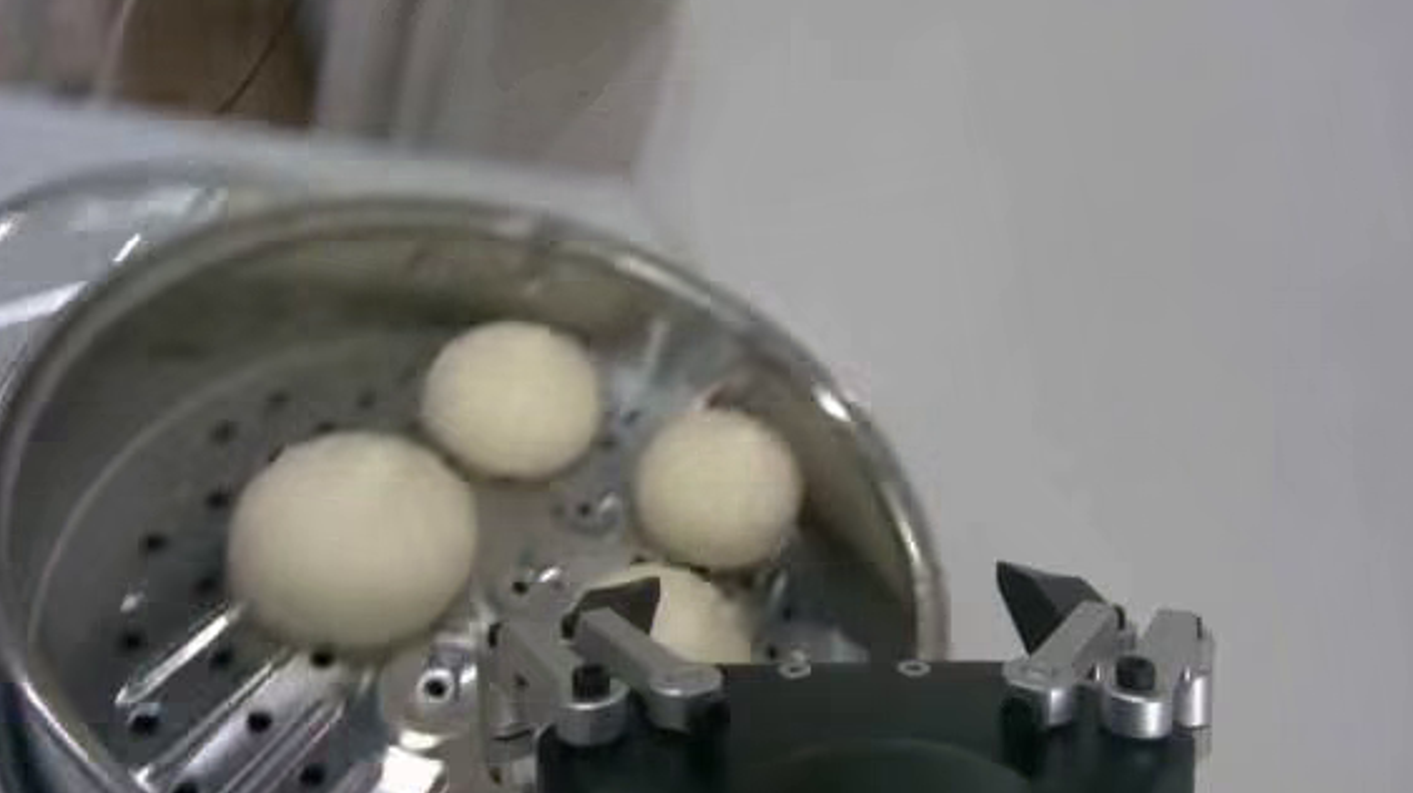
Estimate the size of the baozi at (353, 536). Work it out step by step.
Real span ~ 7.1 cm
Edge pixels: (333, 645), (374, 433)
Span in pixels = sqrt((374 - 333)**2 + (645 - 433)**2) = 216 px
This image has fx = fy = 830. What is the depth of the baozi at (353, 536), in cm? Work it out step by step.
Depth = focal length * real span / span in pixels = 830 * 7.1 / 216 = 27.3 cm
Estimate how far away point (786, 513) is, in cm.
37.8
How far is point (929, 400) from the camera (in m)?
0.637
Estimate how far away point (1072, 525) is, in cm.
54.4
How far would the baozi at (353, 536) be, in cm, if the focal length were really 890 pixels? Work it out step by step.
Depth = focal length * real span / span in pixels = 890 * 7.1 / 216 = 29.3 cm
